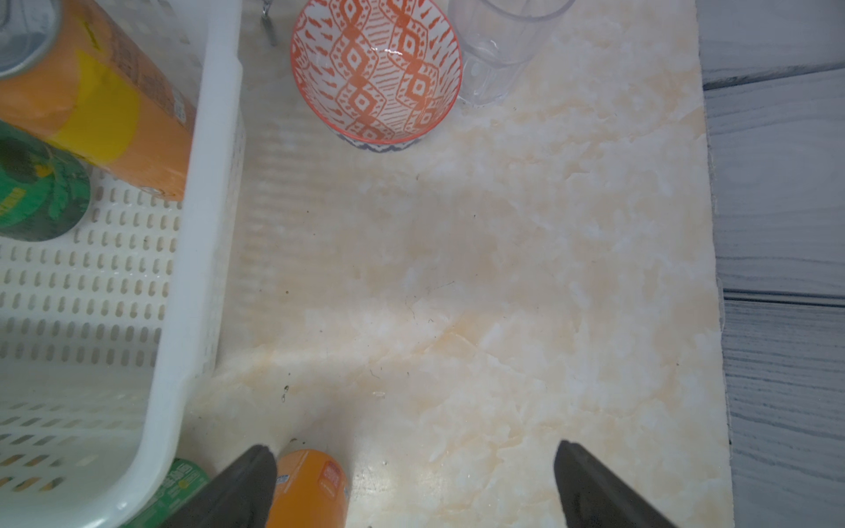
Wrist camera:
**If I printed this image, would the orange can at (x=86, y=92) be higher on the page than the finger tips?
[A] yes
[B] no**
A

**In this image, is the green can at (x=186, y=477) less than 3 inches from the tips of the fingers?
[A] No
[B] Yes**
A

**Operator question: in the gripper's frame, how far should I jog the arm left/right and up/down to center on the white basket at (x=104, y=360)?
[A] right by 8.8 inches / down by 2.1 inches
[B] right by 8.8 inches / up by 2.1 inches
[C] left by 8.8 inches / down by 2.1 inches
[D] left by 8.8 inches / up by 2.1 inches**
C

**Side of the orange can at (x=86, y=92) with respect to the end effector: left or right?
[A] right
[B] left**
B

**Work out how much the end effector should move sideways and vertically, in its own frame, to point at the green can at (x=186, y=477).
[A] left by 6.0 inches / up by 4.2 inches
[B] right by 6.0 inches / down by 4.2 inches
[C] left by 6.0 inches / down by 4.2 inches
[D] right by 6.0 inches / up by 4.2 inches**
C

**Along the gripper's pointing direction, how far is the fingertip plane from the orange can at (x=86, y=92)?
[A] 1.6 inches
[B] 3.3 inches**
B

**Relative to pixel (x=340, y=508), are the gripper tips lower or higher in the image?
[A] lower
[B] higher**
B

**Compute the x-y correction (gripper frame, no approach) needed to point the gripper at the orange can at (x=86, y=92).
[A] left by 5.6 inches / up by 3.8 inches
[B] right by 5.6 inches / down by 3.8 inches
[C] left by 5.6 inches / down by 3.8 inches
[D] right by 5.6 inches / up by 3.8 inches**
A

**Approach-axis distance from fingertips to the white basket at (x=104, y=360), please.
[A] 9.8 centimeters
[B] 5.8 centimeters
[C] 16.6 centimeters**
A

